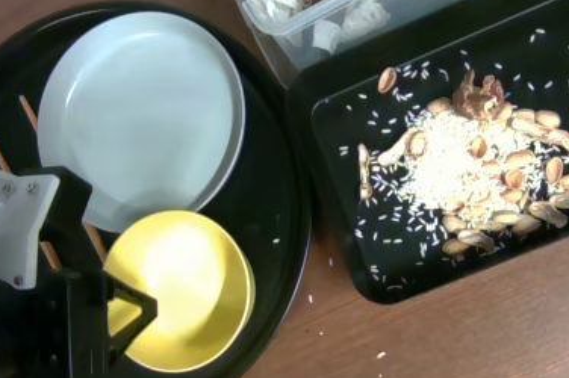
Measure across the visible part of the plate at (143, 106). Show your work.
Real size ≈ 18.3 cm
Opposite edges: (39, 146), (241, 89)
Size in the image = √((241 - 39)² + (146 - 89)²) = 210 px
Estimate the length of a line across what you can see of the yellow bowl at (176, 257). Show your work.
Real size ≈ 11.8 cm
Opposite edges: (163, 212), (202, 364)
Size in the image = √((202 - 163)² + (364 - 212)²) = 157 px
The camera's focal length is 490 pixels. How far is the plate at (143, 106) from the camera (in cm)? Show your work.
Distance from the camera = focal length × real size / size in the image = 490 × 18.3 / 210 = 42.7 cm
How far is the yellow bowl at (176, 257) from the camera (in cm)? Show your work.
Distance from the camera = focal length × real size / size in the image = 490 × 11.8 / 157 = 36.8 cm
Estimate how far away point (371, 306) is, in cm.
39.0
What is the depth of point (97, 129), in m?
0.429
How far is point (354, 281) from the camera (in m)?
0.361
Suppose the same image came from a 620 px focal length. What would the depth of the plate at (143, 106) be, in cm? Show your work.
Distance from the camera = focal length × real size / size in the image = 620 × 18.3 / 210 = 54.0 cm
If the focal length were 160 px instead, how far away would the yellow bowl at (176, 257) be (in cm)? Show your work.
Distance from the camera = focal length × real size / size in the image = 160 × 11.8 / 157 = 12.0 cm
